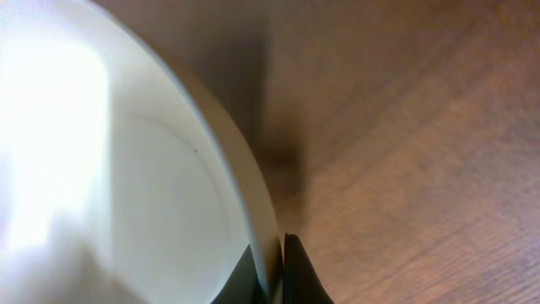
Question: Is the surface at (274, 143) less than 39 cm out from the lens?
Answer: Yes

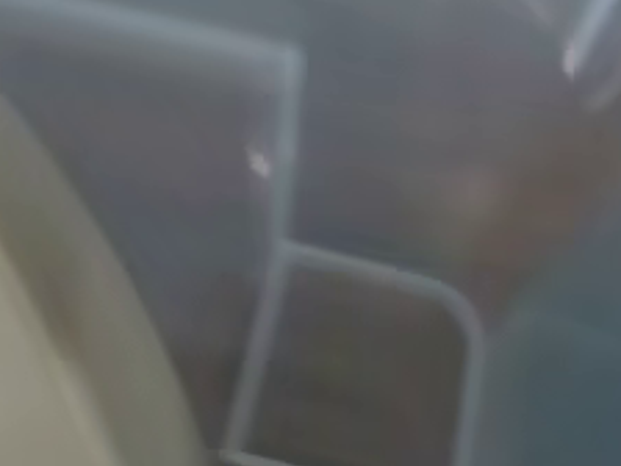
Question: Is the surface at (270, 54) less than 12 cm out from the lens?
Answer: No

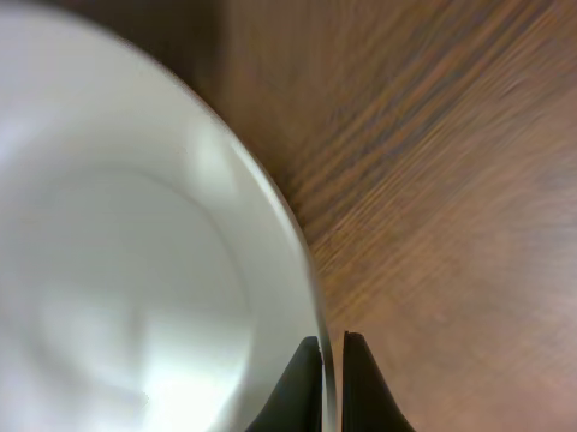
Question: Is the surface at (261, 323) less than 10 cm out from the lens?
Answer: No

